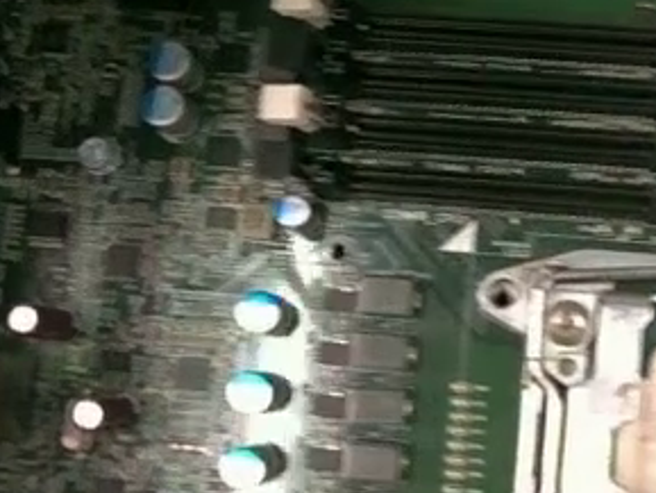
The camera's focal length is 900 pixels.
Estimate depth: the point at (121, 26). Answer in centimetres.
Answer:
About 19.7 centimetres
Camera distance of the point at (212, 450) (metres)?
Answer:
About 0.179 metres
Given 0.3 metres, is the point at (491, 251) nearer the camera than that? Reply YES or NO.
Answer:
YES
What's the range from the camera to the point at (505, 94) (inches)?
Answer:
About 6.9 inches
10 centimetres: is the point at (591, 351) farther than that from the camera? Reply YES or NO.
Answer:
YES
